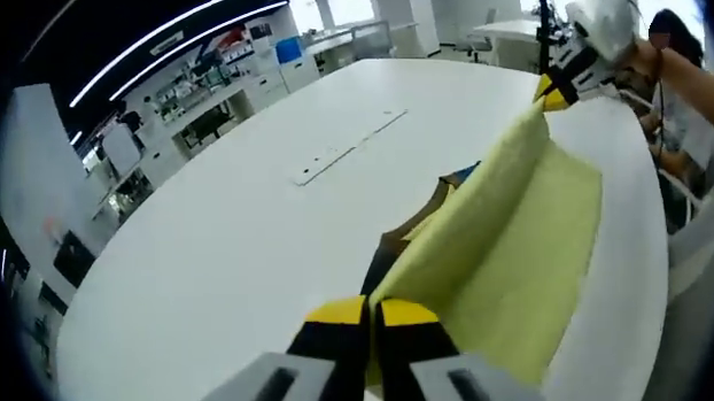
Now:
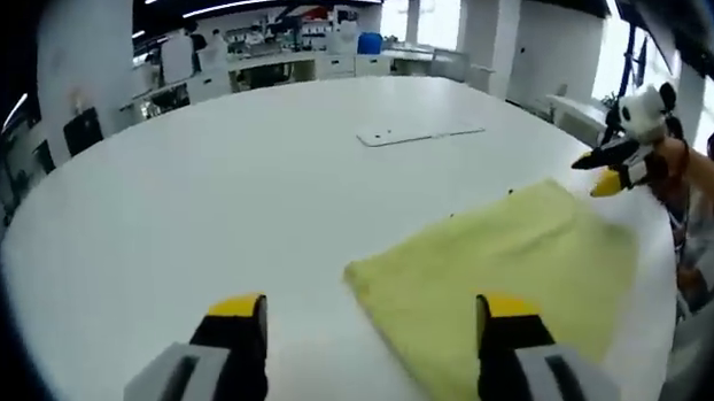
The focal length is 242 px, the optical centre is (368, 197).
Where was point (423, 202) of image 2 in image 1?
[359, 229]
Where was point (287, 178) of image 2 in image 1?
[246, 250]
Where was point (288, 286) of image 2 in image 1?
[276, 347]
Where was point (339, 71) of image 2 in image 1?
[270, 89]
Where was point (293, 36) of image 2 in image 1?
[217, 70]
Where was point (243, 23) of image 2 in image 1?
[167, 78]
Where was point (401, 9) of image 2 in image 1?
[308, 1]
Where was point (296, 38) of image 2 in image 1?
[221, 71]
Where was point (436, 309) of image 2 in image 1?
hidden
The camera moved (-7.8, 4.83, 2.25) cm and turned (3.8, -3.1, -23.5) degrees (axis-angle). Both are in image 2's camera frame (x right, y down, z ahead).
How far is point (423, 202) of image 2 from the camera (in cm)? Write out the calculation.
In image 1: (359, 229)
Lens distortion: small
Corrected for the turn = (359, 229) rotated by (-3.8, 3.1, 23.5) degrees = (356, 241)
Shift in x = 356 − 423 = -67 px
Pixels from centre = 356 − 368 = -12 px
Depth = (focal length × move right − pixels from centre × move ahead) ÷ shift = (242 × (-7.8) − (-12) × 2.25) ÷ (-67) = (-1887.6 − (-27)) ÷ (-67) = -1860.6 ÷ (-67) = 27.8 cm
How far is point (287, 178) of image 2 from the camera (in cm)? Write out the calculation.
In image 1: (246, 250)
Lens distortion: too large to triangulate
Depth ≈ 30.4 cm
